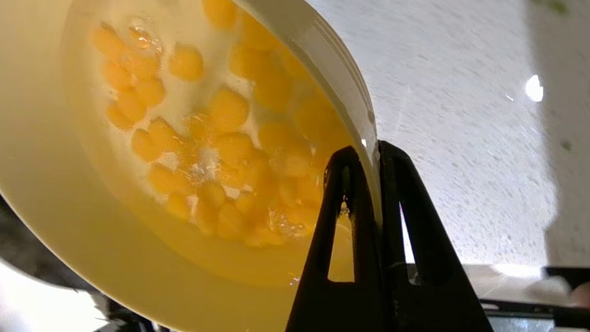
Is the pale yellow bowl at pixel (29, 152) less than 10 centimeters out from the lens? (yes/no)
No
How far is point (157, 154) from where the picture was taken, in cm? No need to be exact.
20 centimeters from the camera.
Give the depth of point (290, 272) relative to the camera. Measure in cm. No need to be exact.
The camera is 19 centimeters from point (290, 272).
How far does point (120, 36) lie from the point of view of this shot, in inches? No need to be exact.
7 inches.
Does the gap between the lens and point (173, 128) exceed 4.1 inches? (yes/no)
Yes
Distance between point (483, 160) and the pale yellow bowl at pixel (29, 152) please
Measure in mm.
About 305 millimeters.
